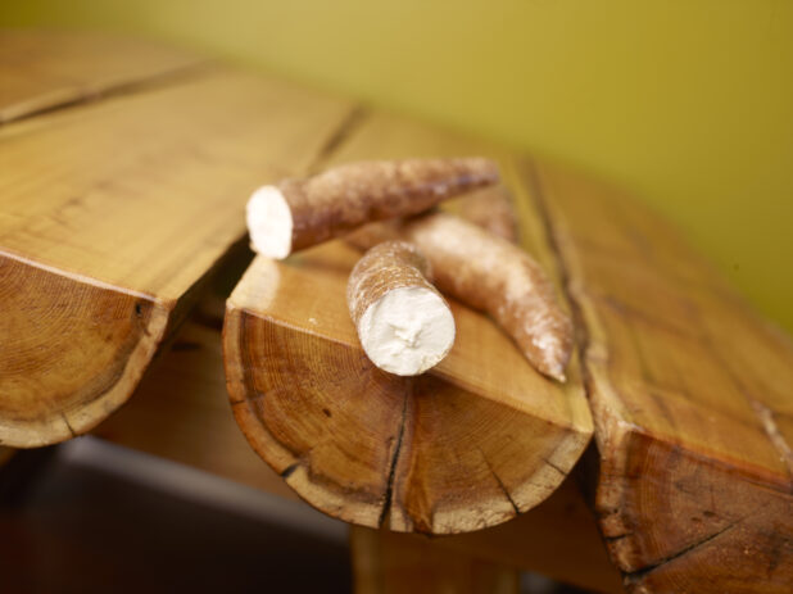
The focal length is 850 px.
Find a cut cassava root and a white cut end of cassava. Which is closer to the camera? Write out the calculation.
Cut cassava root: at (357, 199), depth ≈ 55.7 cm
White cut end of cassava: at (407, 331), depth ≈ 42.6 cm
Compare the depths: 42.6 < 55.7
Closer to the camera: white cut end of cassava
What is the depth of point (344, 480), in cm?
47.6
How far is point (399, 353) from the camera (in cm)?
43.0
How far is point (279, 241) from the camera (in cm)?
53.3
